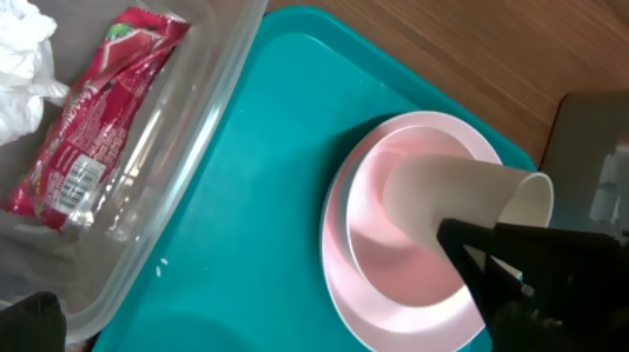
- width of the red wrapper: 3.7 cm
- the red wrapper distance to camera: 24.2 cm
- longest extent of the red wrapper: 13.0 cm
